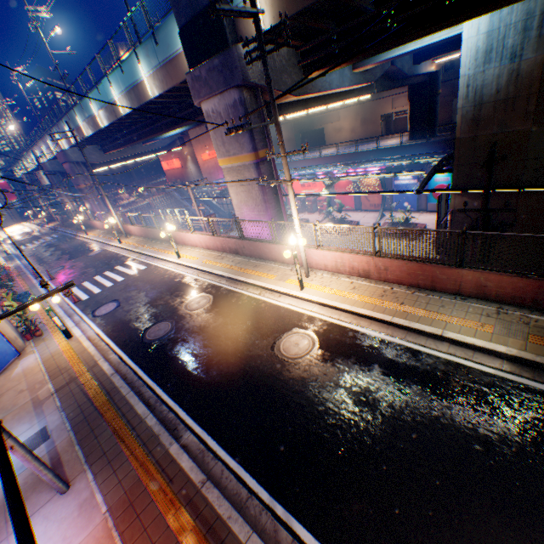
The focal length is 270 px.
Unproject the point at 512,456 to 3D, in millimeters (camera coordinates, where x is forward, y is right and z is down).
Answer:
(5035, 4445, 3407)

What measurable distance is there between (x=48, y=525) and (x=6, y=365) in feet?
27.4

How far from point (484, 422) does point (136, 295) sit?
15.1m

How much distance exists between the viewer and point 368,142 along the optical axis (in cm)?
4694

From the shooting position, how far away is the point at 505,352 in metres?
6.64

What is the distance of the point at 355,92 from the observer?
20656 millimetres

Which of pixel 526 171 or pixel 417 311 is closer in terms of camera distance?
pixel 417 311

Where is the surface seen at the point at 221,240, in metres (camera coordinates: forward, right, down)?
(16.25, -3.02, -1.90)

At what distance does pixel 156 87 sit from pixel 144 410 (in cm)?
1820

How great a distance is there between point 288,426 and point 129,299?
11650 mm

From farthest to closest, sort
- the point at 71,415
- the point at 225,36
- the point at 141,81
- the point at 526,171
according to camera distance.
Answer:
1. the point at 141,81
2. the point at 526,171
3. the point at 225,36
4. the point at 71,415

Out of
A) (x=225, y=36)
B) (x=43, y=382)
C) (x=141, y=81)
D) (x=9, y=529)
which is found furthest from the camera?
(x=141, y=81)

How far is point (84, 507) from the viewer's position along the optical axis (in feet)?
19.0

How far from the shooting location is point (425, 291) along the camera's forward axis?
9219 mm

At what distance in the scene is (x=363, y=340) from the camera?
27.2ft

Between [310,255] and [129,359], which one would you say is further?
[310,255]

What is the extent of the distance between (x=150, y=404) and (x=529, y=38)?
838 inches

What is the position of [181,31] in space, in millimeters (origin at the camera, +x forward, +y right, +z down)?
(12602, -4194, -11125)

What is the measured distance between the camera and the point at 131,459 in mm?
6469

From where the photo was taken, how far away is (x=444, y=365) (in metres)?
6.95

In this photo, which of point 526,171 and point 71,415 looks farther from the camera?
point 526,171

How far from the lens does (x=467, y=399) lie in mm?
6082

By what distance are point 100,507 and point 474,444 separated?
25.4 ft
